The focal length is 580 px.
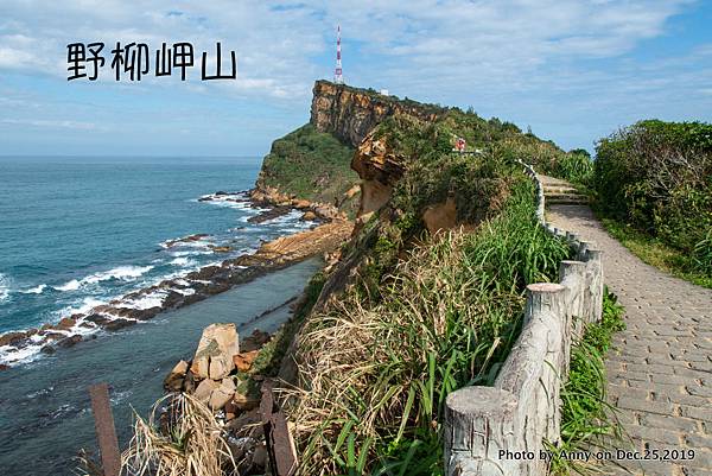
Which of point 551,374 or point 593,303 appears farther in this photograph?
point 593,303

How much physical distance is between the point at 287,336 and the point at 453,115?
3132cm

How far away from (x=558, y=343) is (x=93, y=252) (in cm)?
4492

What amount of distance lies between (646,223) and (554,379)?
1141 cm

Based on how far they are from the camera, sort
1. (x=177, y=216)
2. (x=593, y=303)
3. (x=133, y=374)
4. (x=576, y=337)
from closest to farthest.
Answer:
(x=576, y=337) < (x=593, y=303) < (x=133, y=374) < (x=177, y=216)

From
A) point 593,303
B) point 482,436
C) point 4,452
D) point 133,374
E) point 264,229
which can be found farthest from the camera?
point 264,229

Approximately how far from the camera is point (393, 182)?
25.1 m

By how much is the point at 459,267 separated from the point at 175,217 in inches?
2370

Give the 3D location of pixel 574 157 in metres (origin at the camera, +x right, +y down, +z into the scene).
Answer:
(9.53, -3.51, 25.05)

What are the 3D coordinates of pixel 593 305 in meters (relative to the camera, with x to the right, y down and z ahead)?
(2.70, 0.77, 6.52)

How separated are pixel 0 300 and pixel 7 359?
31.0 ft

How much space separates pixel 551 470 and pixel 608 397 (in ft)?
4.61

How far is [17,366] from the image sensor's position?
2269 cm

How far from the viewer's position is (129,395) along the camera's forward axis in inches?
783

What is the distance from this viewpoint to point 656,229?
13000 millimetres

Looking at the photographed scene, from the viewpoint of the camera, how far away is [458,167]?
17078 mm

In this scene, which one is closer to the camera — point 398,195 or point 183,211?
point 398,195

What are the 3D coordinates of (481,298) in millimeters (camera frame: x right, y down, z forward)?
(1266, 612, 5820)

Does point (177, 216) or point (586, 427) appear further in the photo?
point (177, 216)

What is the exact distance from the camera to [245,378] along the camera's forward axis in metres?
19.7

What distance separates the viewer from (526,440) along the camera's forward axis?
106 inches

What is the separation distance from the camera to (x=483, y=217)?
13.8 m

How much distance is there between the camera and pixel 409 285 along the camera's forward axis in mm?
6930
